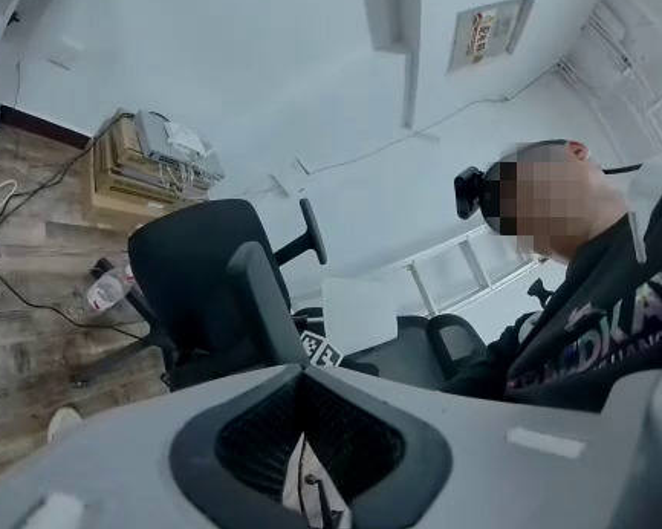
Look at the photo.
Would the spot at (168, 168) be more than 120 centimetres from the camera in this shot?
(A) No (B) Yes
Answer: A
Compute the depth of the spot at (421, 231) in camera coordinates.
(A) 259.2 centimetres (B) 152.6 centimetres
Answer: B
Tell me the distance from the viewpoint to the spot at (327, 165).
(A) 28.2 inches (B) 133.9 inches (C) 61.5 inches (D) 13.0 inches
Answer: C
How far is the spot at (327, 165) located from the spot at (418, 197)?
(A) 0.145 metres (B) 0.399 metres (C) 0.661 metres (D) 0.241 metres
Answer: C
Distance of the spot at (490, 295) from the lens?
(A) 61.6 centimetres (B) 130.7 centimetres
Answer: B
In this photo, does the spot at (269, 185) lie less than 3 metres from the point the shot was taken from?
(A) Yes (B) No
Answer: A
